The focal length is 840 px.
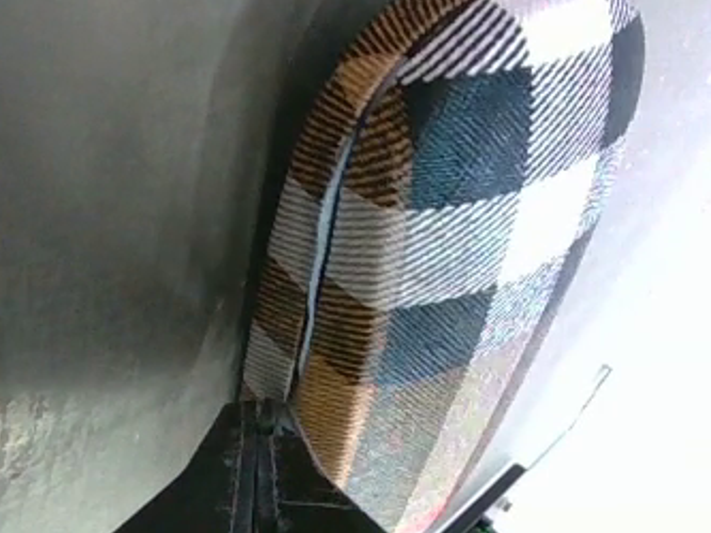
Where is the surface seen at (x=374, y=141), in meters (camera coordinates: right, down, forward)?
(0.002, -0.016, 0.110)

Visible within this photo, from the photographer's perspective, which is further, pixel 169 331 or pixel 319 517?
pixel 169 331

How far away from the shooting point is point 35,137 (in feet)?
0.29

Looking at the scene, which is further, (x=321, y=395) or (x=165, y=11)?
(x=321, y=395)

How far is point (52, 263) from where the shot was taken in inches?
3.94

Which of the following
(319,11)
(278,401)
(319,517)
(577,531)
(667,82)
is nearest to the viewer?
(319,517)

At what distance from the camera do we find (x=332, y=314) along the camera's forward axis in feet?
0.42

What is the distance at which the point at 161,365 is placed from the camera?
0.446ft

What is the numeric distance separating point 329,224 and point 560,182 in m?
0.04

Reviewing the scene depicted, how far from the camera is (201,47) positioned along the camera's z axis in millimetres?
101

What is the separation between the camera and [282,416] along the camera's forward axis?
5.25 inches

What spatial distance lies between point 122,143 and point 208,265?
0.04 metres

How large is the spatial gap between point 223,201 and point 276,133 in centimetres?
1.3

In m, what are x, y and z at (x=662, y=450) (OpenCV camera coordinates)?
(0.294, 0.179, 0.833)

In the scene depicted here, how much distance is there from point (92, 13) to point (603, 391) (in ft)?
2.71

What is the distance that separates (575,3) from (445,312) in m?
0.05

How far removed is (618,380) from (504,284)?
746 mm

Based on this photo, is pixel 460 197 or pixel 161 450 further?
pixel 161 450

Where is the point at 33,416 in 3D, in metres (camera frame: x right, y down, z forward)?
(-0.046, 0.022, 0.114)

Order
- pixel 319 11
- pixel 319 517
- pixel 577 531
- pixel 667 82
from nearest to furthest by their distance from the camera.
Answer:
pixel 319 517 → pixel 319 11 → pixel 667 82 → pixel 577 531

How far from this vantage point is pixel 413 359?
5.42 inches

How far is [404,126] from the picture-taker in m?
0.11

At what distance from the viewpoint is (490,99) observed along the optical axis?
0.11 m
